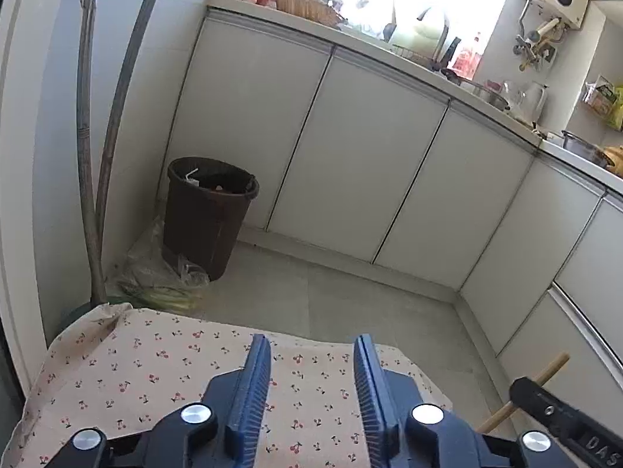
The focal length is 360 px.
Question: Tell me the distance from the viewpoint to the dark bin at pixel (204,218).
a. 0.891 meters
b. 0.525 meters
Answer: a

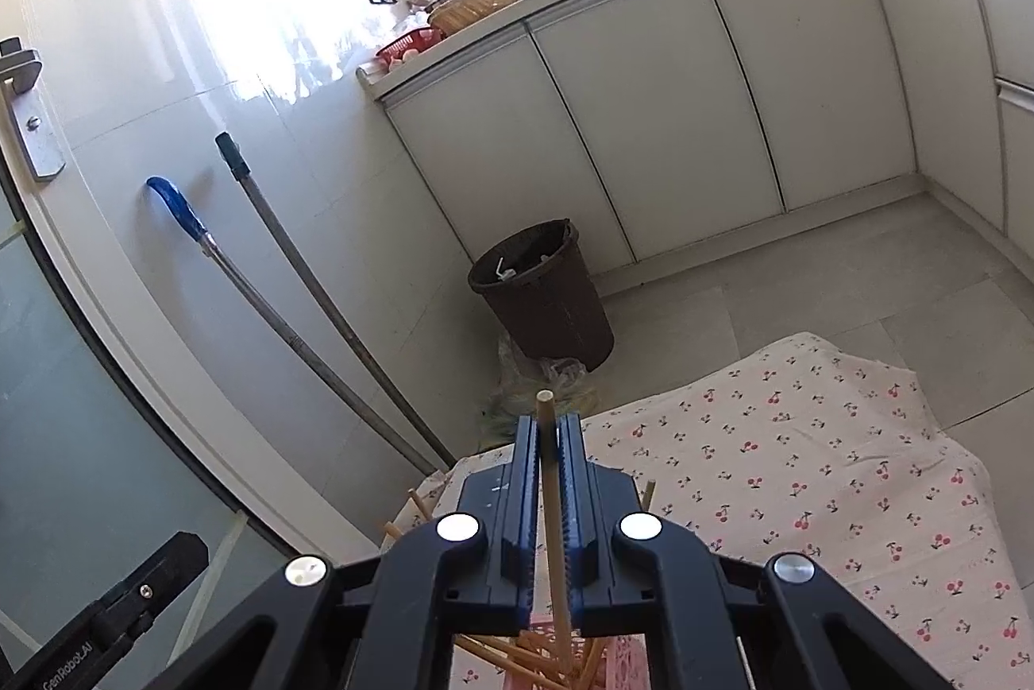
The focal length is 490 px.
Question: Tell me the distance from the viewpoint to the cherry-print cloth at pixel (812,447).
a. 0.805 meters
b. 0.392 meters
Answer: b

